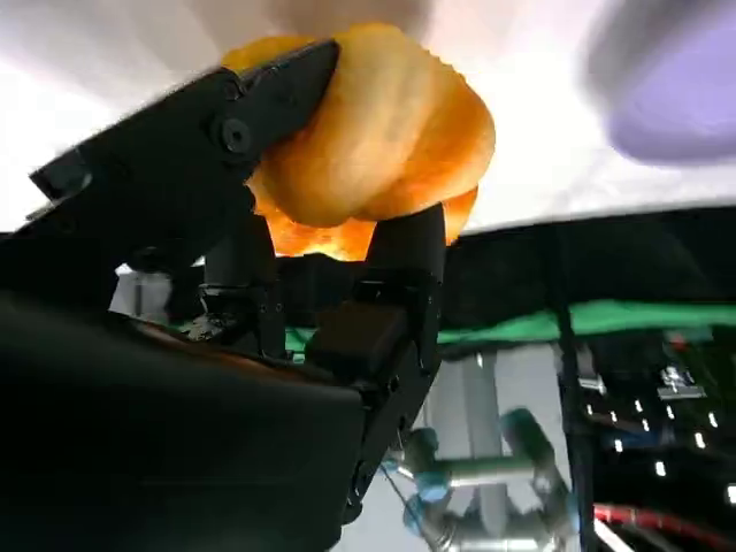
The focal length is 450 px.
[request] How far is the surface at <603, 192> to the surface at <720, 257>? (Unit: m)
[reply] about 0.57m
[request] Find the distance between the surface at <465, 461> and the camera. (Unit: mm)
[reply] about 1165mm
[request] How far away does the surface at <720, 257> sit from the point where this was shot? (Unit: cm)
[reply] about 79cm
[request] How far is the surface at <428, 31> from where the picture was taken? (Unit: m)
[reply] about 0.18m
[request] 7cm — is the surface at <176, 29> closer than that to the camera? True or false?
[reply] false
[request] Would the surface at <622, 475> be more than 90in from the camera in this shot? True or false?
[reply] true
